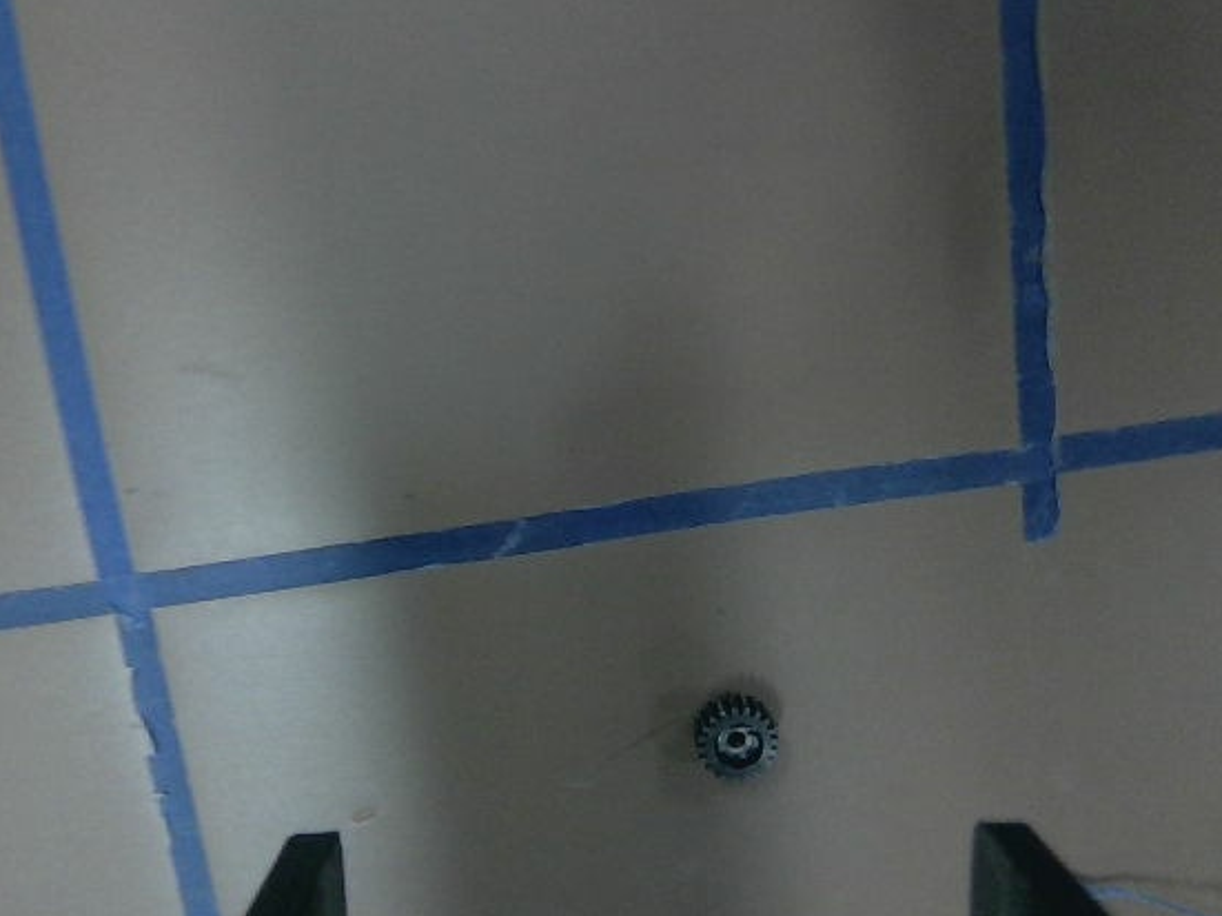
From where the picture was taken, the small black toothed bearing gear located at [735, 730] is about 277 mm away.
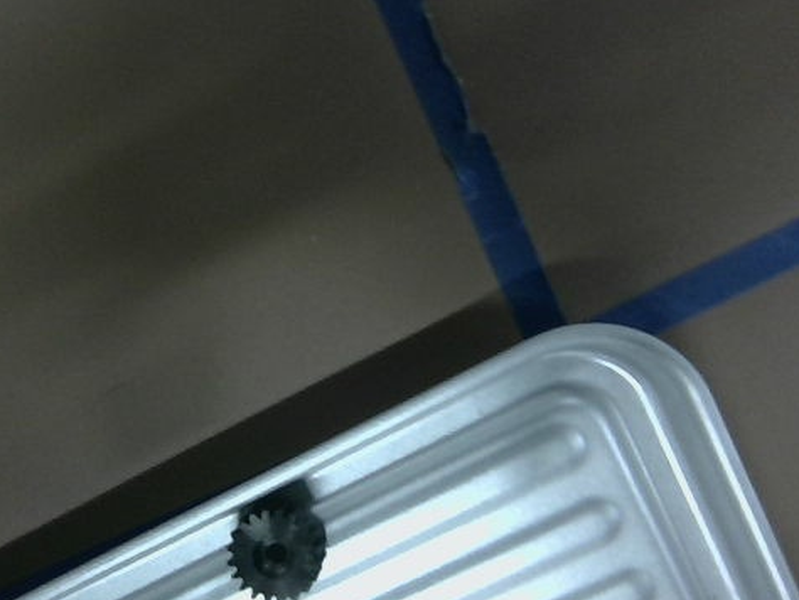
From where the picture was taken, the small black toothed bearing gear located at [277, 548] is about 180 mm away.
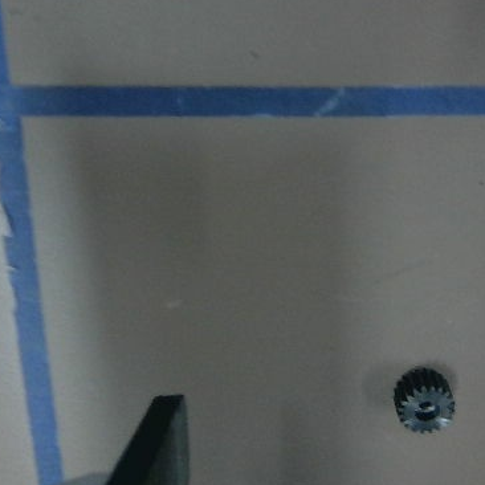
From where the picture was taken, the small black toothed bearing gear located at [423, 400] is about 226 mm away.
